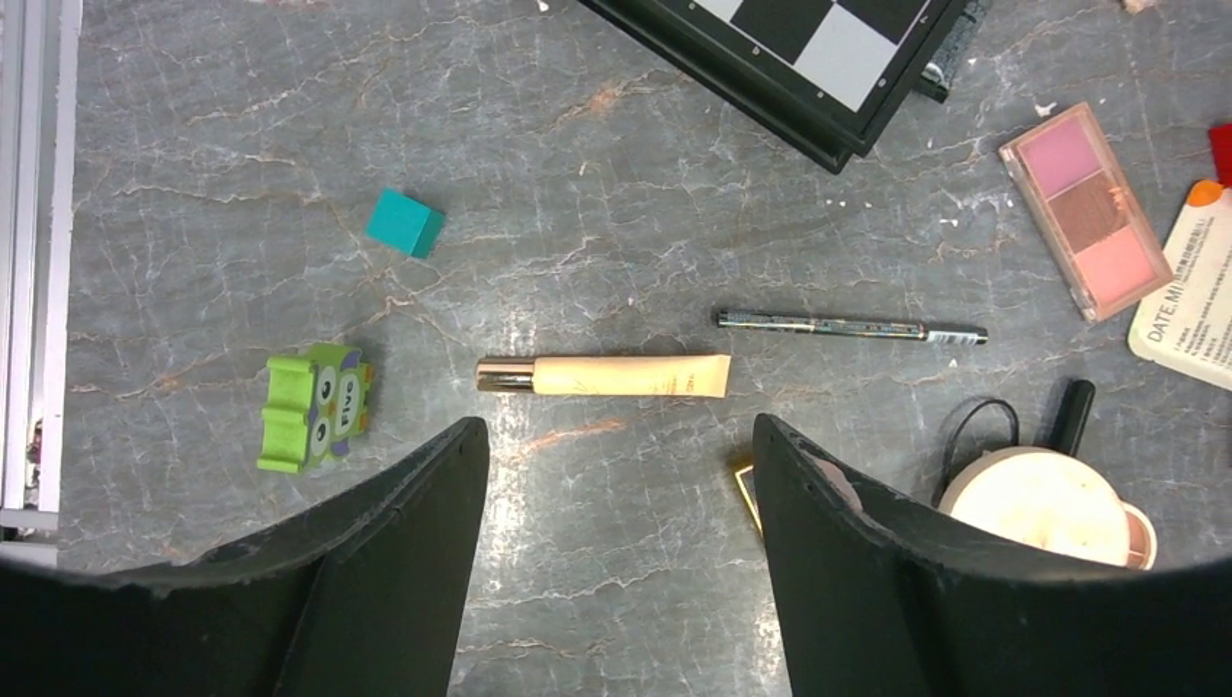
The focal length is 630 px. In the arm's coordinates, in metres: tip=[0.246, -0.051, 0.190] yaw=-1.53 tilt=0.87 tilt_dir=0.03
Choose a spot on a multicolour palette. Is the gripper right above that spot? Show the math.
Multicolour palette: pixel (1062, 166)
Spot straight below the gripper: (616, 385)
Gap right in the picture ≈ 0.230 m
Gap up in the picture ≈ 0.110 m
Picture right, in the arm's axes = (cos(yaw), sin(yaw)) = (cos(-1.53), sin(-1.53)) = (0.041, -0.999)
Picture up, in the arm's axes = (-sin(yaw), cos(yaw)) = (0.999, 0.041)
Move = gap right · picture right + gap up · picture up = 0.230 · (0.041, -0.999) + 0.110 · (0.999, 0.041) = (0.119, -0.225) m
Goal = tip + move = (0.246, -0.051) + (0.119, -0.225) = (0.365, -0.276) m
Length of the move = √(0.119² + (-0.225)²) = 0.255 m
Lined up (within 0.02 m)? 0.255 ≥ 0.02, so no
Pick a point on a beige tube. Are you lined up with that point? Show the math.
Beige tube: pixel (622, 376)
Spot straight below the gripper: (616, 385)
Gap right in the picture ≈ 0.003 m
Gap up in the picture ≈ 0.004 m
Picture right, in the arm's axes = (cos(yaw), sin(yaw)) = (cos(-1.53), sin(-1.53)) = (0.041, -0.999)
Picture up, in the arm's axes = (-sin(yaw), cos(yaw)) = (0.999, 0.041)
Move = gap right · picture right + gap up · picture up = 0.003 · (0.041, -0.999) + 0.004 · (0.999, 0.041) = (0.004, -0.003) m
Goal = tip + move = (0.246, -0.051) + (0.004, -0.003) = (0.250, -0.054) m
Length of the move = √(0.004² + (-0.003)²) = 0.005 m
Lined up (within 0.02 m)? 0.005 < 0.02, so yes
